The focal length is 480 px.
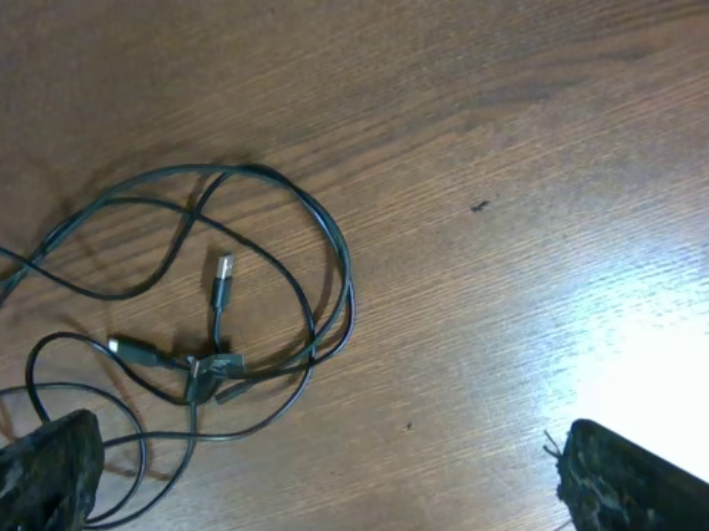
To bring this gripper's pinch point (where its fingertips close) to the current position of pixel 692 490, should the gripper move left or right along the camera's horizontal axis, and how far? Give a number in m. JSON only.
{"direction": "right", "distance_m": 0.050}

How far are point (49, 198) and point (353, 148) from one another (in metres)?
0.179

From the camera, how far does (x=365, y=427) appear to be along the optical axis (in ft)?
0.940

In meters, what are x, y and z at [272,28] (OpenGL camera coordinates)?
(-0.045, 0.129, -0.257)

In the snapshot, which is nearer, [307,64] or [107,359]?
[307,64]

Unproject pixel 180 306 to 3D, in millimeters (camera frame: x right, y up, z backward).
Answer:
(-102, -24, -278)

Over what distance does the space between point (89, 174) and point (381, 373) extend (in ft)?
0.672

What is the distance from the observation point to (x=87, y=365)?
0.284 meters

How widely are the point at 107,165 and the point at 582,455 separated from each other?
10.72 inches

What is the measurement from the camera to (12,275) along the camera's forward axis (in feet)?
0.903

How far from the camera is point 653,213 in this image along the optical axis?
26.7 cm

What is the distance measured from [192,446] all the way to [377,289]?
148mm

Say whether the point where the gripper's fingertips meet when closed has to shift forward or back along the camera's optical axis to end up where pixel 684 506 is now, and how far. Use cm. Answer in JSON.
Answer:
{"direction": "back", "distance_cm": 3.0}

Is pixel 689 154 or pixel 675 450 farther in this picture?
pixel 675 450

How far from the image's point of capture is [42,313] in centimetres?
28.0

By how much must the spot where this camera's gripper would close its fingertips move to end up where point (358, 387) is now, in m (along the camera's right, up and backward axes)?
(0.006, -0.037, -0.188)

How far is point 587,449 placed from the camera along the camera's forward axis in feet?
0.290

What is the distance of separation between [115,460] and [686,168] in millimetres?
373

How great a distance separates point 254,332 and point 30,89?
189 millimetres

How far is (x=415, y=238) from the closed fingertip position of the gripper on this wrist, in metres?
0.187

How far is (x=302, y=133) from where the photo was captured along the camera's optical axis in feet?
0.867

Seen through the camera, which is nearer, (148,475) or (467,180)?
(467,180)

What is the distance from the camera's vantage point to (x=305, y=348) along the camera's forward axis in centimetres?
27.8

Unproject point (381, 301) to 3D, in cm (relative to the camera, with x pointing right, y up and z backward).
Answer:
(1.5, -2.1, -27.6)

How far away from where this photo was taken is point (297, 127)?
0.264 meters
